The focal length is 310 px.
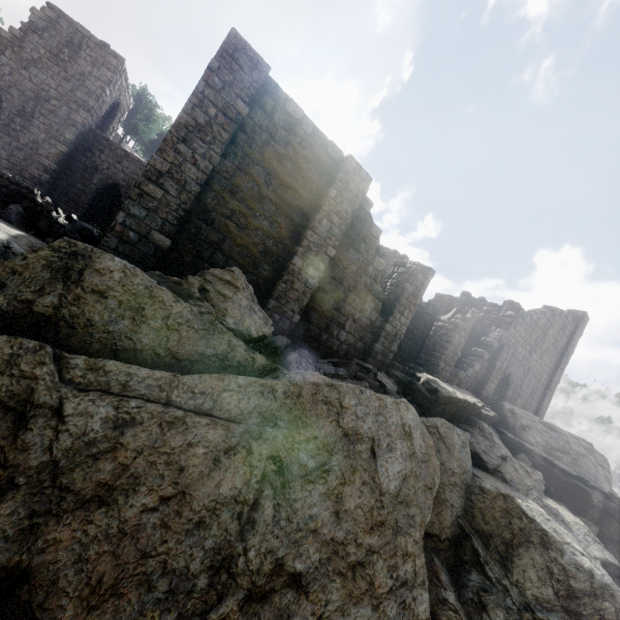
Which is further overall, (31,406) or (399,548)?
(399,548)

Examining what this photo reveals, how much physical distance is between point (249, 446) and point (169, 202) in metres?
6.40

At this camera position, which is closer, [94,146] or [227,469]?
[227,469]

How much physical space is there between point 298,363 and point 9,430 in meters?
6.44

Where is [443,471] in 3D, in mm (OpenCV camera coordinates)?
(3766, 4561, 8766)

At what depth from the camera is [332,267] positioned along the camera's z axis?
1156 centimetres

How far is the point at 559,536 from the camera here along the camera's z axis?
776cm

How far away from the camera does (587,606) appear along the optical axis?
6.87 m

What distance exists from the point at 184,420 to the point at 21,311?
334 cm

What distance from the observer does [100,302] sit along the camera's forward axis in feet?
19.5

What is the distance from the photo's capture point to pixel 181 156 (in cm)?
810

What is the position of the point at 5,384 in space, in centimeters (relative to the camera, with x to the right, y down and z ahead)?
(-433, 105, 440)

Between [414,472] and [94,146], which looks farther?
[94,146]

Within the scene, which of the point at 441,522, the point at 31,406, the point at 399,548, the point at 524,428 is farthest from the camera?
the point at 524,428

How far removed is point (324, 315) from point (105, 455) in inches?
323

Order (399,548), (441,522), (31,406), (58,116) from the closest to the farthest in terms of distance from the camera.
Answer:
(31,406) → (399,548) → (441,522) → (58,116)

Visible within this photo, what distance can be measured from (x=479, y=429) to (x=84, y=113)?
2778cm

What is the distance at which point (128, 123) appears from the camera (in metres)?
51.0

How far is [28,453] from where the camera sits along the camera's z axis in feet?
14.1

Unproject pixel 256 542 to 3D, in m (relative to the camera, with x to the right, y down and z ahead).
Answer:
(-0.90, 3.88, 5.16)

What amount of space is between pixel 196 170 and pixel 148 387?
590cm

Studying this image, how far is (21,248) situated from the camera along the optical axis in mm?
6344

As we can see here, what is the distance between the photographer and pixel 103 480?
4.53 metres
